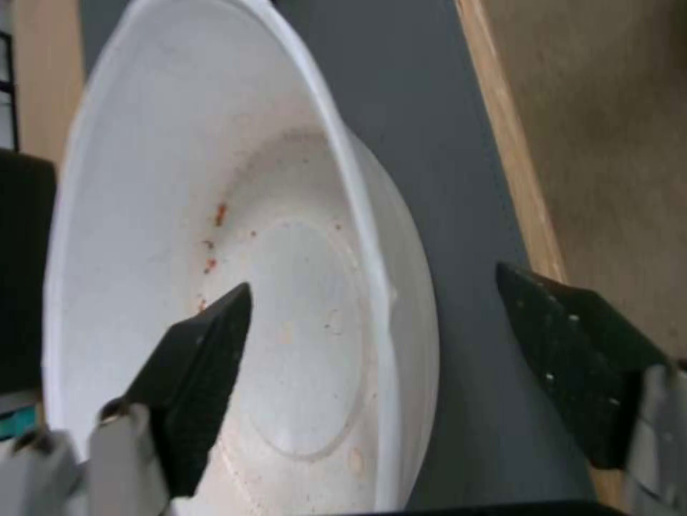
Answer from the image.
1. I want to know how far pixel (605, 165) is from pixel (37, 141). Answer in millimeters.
about 937 millimeters
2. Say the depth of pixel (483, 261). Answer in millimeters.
about 193 millimeters
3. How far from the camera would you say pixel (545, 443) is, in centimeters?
about 18 centimeters
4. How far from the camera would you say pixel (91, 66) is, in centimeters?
about 37 centimeters
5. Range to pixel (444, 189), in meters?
about 0.20 meters
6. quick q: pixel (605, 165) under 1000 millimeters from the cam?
yes
